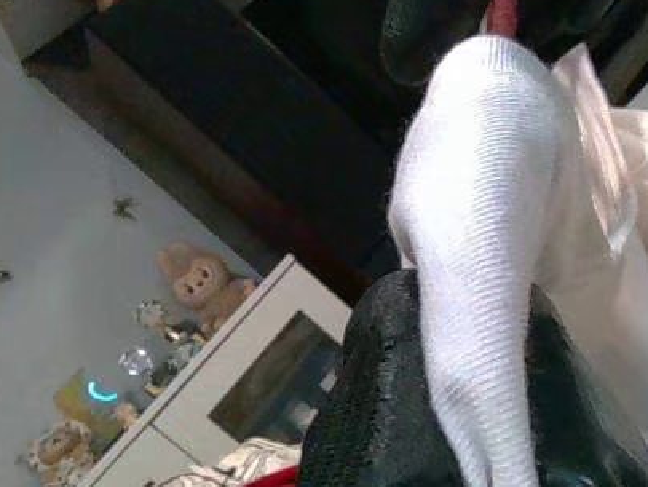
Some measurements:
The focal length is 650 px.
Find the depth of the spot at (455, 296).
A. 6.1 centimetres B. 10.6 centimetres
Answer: A. 6.1 centimetres
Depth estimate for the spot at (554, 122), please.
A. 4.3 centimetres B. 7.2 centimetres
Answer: B. 7.2 centimetres
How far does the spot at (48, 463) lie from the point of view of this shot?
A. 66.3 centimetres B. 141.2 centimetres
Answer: B. 141.2 centimetres
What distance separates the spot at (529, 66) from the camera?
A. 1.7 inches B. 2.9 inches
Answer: B. 2.9 inches
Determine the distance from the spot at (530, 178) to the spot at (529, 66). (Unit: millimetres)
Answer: 15 millimetres
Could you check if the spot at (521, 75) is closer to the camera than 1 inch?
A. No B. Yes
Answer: A. No
